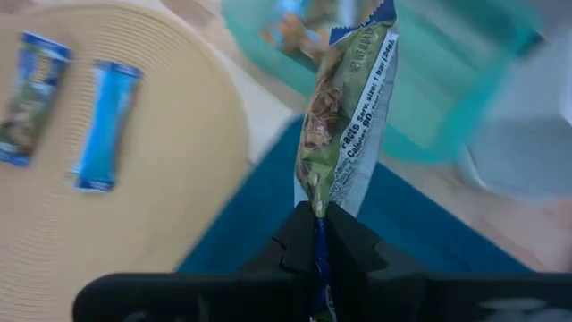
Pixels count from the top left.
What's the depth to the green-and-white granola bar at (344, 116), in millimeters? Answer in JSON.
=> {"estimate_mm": 102}
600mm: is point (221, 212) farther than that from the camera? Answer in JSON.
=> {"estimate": false}
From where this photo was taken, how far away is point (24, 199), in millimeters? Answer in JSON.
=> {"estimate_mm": 289}
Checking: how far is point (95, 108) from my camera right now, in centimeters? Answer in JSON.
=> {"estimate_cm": 28.7}
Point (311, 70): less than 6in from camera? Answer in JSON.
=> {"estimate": false}
